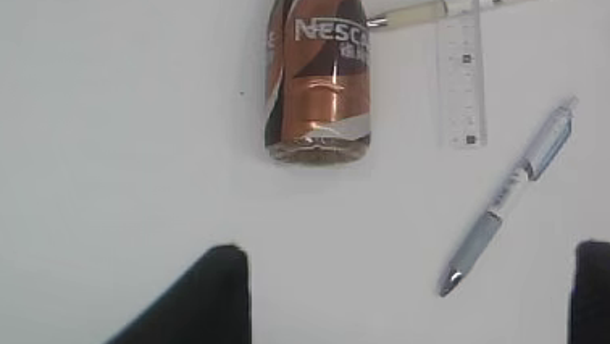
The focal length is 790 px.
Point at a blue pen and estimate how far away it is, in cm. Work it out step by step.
Pixel: (552, 138)
Endpoints: (441, 295), (577, 102)
Size in the image = sqrt((577 - 441)^2 + (295 - 102)^2) = 236 px
True size: about 14.8 cm
Distance = focal length * true size / size in the image = 790 * 14.8 / 236 = 49.5 cm
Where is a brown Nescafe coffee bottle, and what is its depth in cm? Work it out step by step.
Pixel: (320, 125)
Endpoints: (270, 20), (365, 20)
Size in the image = 365 - 270 = 95 px
True size: about 5.2 cm
Distance = focal length * true size / size in the image = 790 * 5.2 / 95 = 43.2 cm
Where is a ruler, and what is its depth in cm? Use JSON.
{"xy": [459, 41], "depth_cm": 49.0}
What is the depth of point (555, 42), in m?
0.506
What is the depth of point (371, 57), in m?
0.477
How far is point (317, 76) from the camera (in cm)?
40.8
